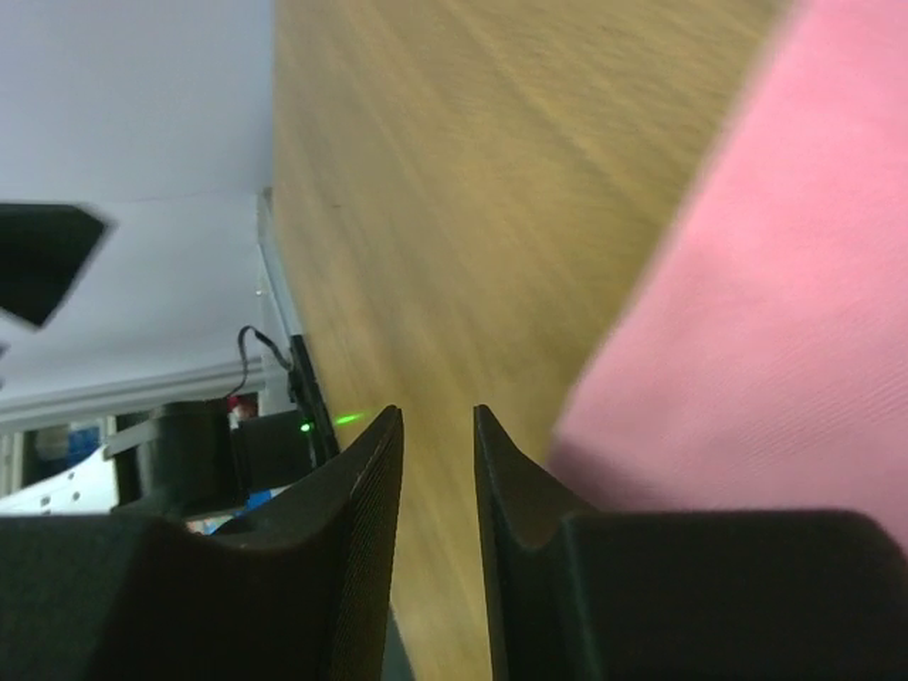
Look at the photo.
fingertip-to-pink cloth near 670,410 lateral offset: right by 4.2 cm
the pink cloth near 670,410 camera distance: 9.8 cm
